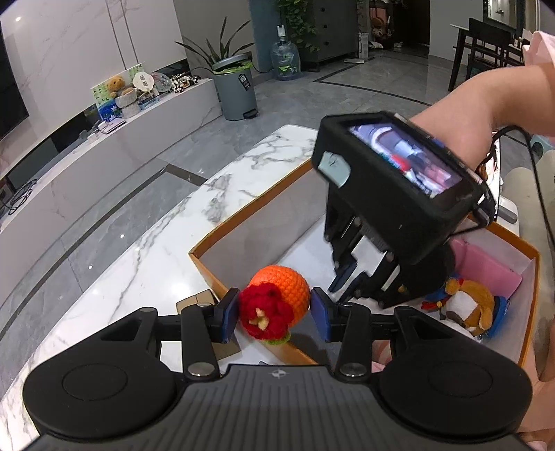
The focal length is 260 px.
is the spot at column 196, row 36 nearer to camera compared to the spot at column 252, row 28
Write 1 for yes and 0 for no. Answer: 1
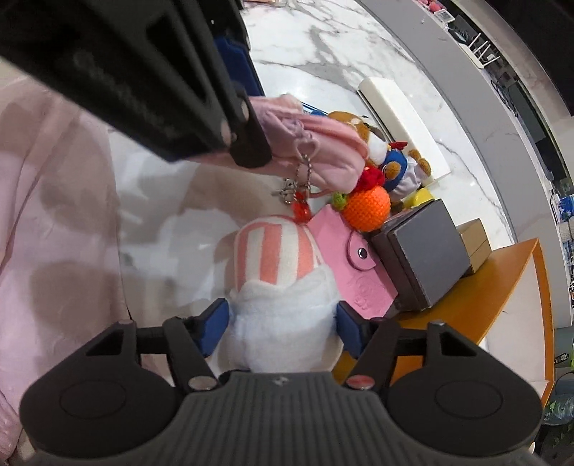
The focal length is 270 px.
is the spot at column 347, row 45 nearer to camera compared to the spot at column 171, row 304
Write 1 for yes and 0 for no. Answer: 0
